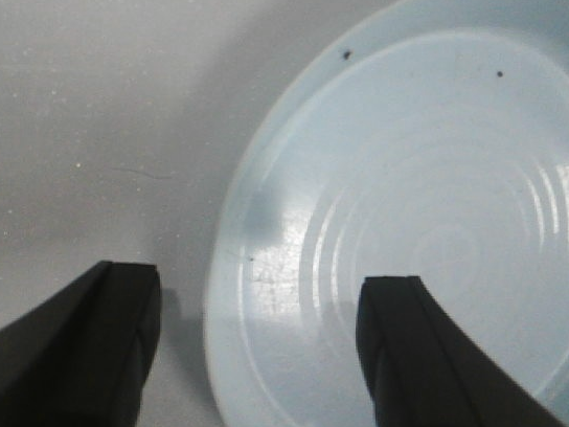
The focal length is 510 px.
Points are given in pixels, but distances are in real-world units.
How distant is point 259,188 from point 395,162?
0.050m

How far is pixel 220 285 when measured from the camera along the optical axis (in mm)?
159

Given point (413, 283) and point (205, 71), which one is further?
point (205, 71)

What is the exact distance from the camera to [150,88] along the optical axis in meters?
0.144

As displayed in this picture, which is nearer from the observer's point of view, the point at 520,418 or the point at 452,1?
the point at 520,418

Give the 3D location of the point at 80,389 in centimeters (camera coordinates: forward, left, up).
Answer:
(7.8, 3.1, -2.6)

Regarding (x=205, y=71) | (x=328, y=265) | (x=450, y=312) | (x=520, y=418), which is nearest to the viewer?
(x=520, y=418)

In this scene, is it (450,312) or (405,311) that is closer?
(405,311)

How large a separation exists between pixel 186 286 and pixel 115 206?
0.033 metres

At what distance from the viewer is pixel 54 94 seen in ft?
0.445

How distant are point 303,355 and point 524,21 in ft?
0.459

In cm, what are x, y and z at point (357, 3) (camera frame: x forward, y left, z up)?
(15.9, -2.3, 6.6)

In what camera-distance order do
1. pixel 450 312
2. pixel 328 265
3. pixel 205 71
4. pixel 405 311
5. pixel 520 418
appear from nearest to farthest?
pixel 520 418 → pixel 405 311 → pixel 205 71 → pixel 328 265 → pixel 450 312

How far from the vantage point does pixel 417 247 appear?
0.187 meters

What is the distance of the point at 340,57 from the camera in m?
0.160

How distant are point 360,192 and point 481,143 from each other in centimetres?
5.1

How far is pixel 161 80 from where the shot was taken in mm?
144

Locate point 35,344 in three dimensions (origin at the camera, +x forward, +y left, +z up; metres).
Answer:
(0.079, 0.038, -0.020)

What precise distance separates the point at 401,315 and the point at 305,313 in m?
0.079

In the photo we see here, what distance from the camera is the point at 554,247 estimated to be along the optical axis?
211 mm

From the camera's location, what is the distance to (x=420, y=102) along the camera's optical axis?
17.5 centimetres

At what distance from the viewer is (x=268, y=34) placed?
15.2 centimetres

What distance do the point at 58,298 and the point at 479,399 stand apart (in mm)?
72
